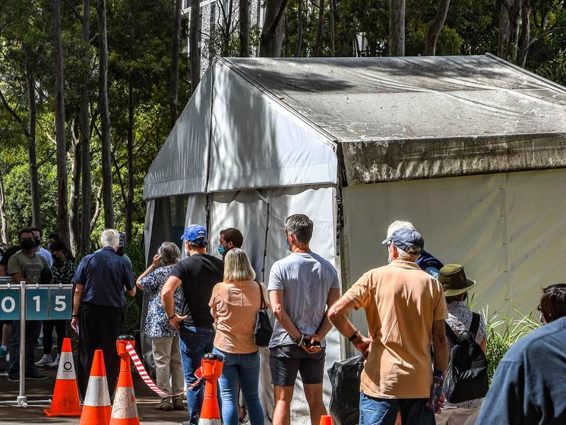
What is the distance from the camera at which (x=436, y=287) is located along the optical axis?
20.7ft

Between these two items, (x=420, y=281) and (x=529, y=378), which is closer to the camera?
(x=529, y=378)

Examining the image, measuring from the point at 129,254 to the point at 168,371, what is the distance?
25.5 ft

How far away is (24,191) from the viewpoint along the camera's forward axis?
60985mm

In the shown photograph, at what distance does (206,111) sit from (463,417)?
649 centimetres

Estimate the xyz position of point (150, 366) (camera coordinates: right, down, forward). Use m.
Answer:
(-1.67, 1.95, 13.10)

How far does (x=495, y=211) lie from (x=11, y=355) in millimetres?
7141

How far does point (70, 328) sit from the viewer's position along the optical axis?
15.3m

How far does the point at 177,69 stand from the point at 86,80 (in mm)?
4922

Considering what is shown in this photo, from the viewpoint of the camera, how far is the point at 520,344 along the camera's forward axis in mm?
2891

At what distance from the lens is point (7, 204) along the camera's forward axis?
204 feet

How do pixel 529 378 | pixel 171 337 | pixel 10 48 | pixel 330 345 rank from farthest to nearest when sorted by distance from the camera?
1. pixel 10 48
2. pixel 171 337
3. pixel 330 345
4. pixel 529 378

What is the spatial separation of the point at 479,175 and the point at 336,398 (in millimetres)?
2742

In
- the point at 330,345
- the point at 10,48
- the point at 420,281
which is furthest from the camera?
the point at 10,48

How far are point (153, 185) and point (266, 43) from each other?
4.81 m

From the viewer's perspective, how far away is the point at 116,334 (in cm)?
1073

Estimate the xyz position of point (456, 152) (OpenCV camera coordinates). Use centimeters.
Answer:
(162, -56, 967)

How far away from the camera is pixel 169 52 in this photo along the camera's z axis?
120 feet

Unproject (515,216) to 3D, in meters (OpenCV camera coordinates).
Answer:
(2.27, 0.04, 10.13)

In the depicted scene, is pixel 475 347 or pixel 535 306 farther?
pixel 535 306

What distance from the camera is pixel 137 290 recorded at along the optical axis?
15457 millimetres

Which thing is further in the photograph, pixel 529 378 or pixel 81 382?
pixel 81 382

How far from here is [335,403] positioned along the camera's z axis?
28.1 ft
